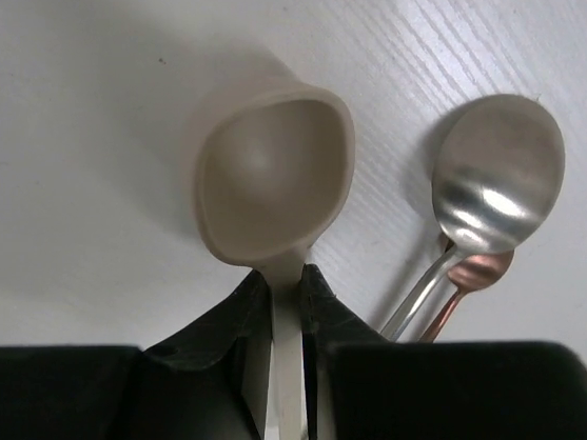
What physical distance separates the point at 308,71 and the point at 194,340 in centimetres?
8.2

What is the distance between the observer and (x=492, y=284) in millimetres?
159

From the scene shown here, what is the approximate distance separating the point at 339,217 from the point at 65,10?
0.329 feet

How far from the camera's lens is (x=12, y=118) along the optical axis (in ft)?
0.392

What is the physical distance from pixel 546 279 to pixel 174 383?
0.177 meters

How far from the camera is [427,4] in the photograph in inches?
4.50

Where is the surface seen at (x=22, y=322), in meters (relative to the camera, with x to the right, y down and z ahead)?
(-0.104, 0.039, 0.157)

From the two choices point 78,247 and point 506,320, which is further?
point 506,320

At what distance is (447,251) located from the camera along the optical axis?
0.506ft

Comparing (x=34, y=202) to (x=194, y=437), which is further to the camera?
(x=34, y=202)

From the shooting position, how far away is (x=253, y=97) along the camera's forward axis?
0.368ft

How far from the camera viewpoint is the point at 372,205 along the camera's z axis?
14.6cm

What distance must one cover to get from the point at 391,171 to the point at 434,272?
4.6 centimetres

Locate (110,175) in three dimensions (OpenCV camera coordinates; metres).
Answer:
(-0.058, -0.014, 0.131)

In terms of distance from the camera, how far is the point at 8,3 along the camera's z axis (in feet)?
0.346

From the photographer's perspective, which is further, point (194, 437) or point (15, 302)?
point (15, 302)

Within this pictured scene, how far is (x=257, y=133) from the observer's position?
123 mm
